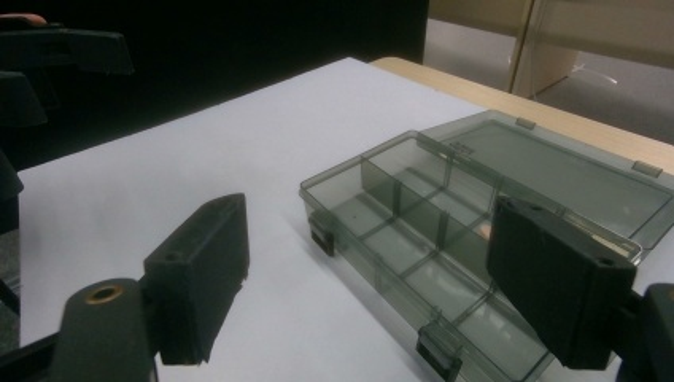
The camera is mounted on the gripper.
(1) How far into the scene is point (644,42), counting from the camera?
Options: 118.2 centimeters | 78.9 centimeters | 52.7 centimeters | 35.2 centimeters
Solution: 118.2 centimeters
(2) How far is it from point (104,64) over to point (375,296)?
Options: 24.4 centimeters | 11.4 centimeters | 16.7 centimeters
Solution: 24.4 centimeters
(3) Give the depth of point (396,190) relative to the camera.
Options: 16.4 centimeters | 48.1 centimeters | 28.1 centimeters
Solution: 28.1 centimeters
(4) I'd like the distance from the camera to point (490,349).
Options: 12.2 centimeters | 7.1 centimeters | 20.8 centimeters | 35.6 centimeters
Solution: 20.8 centimeters
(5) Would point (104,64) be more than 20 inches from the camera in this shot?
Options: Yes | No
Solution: No
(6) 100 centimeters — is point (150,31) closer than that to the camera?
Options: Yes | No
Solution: Yes
